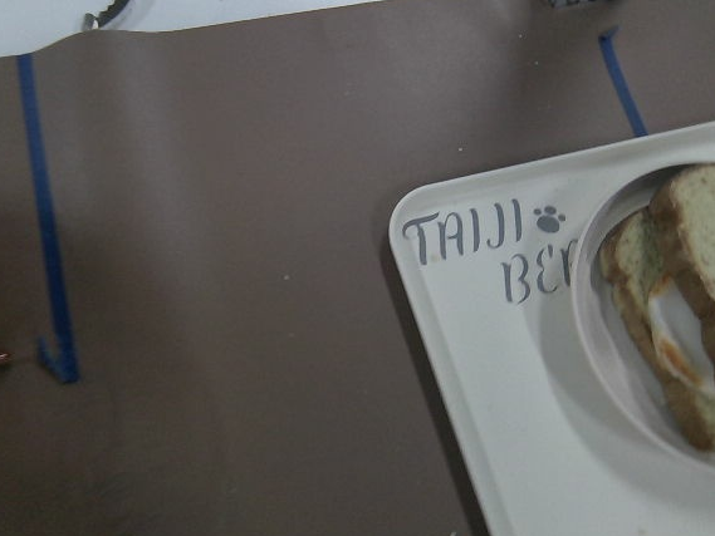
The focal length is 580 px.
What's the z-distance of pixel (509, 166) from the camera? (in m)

Its depth is about 0.392 m.

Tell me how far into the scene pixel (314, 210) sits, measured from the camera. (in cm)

It's roughly 36.9 cm from the lens.

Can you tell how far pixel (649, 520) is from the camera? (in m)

Close to 0.330 m.

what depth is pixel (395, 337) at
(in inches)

Close to 13.8 in.

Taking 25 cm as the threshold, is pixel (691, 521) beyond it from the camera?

yep

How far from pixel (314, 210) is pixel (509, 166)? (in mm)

134 mm or so.

